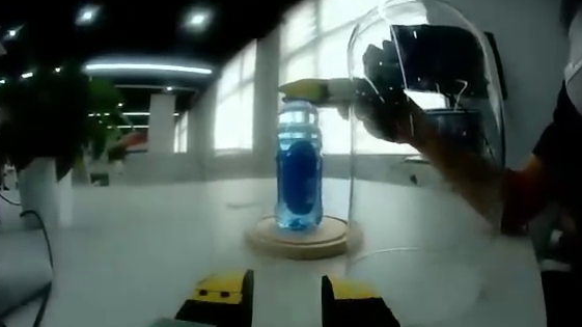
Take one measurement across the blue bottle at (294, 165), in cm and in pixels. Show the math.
Actual size ≈ 6.3 cm
Edge pixels: (277, 165), (322, 165)
Size in the image = 322 − 277 = 45 px
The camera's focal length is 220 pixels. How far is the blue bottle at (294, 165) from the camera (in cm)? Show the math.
Distance from the camera = focal length × actual size ÷ size in the image = 220 × 6.3 ÷ 45 = 30.8 cm
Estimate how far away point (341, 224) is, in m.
0.35
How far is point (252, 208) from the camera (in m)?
0.57
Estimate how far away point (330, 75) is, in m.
1.77
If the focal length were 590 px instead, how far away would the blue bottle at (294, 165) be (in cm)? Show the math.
Distance from the camera = focal length × actual size ÷ size in the image = 590 × 6.3 ÷ 45 = 82.6 cm
